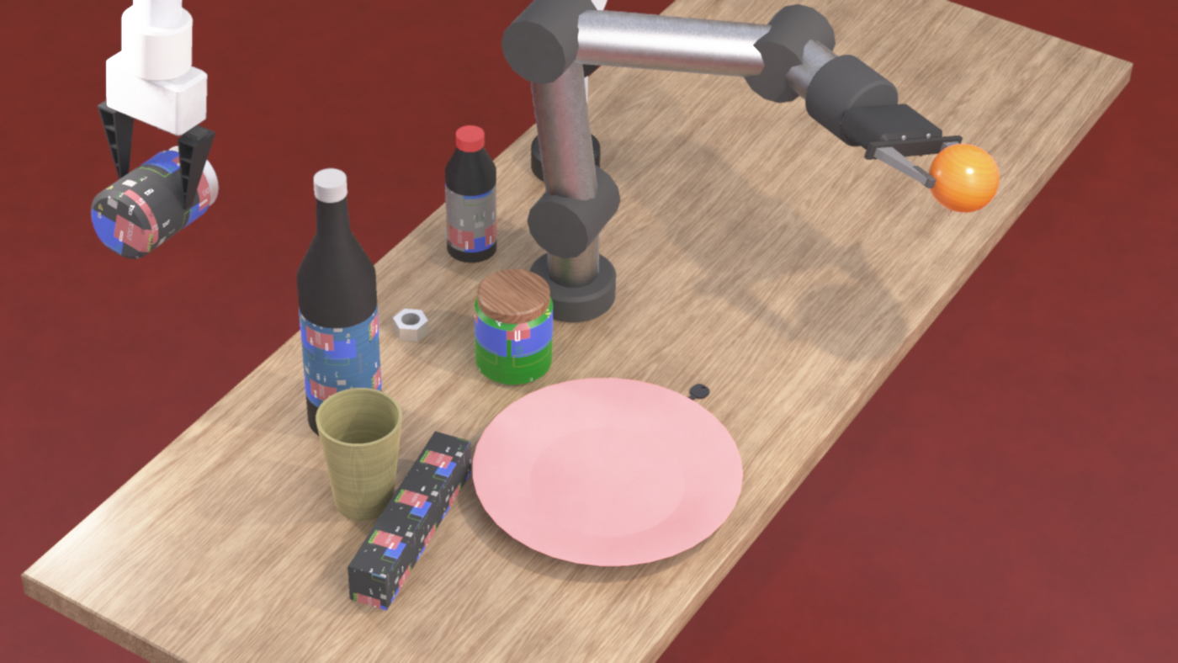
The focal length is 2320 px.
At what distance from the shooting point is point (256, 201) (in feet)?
12.026

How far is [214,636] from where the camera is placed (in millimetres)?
2122

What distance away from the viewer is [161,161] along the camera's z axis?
2429 millimetres

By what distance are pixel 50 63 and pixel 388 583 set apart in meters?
2.072

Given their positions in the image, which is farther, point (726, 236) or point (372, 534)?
point (726, 236)

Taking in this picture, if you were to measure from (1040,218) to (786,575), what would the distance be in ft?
2.966

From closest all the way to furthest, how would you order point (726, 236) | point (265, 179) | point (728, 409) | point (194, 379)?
point (728, 409) < point (726, 236) < point (194, 379) < point (265, 179)

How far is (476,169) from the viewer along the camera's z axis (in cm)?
246.9

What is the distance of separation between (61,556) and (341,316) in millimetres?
348

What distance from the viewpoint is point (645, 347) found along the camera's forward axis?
2.441m

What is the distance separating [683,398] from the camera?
234.8 centimetres

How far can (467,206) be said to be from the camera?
2491 mm

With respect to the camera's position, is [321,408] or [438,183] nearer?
[321,408]

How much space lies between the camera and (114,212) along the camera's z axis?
2383mm

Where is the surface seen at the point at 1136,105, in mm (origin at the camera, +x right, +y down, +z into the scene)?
(924, -381, 3917)

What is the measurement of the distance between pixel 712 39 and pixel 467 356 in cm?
42.1

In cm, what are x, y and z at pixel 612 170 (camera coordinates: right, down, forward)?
(2.8, -18.6, 267.6)
